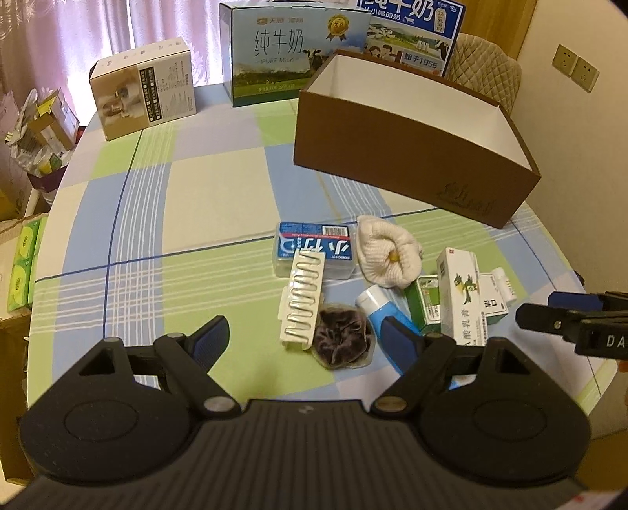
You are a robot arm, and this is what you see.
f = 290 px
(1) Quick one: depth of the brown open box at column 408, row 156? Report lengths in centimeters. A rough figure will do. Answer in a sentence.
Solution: The camera sees the brown open box at column 408, row 156 at a depth of 35 cm.
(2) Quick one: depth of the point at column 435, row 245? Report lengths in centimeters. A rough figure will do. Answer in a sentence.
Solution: The camera sees the point at column 435, row 245 at a depth of 35 cm.
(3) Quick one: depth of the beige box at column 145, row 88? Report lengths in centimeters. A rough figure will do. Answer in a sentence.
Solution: The camera sees the beige box at column 145, row 88 at a depth of 39 cm.
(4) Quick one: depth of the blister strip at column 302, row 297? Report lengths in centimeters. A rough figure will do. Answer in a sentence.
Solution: The camera sees the blister strip at column 302, row 297 at a depth of 25 cm.
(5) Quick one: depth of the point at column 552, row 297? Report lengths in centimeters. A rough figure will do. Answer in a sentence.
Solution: The camera sees the point at column 552, row 297 at a depth of 20 cm.
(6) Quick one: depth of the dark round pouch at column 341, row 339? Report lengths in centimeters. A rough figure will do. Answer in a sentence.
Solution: The camera sees the dark round pouch at column 341, row 339 at a depth of 24 cm.
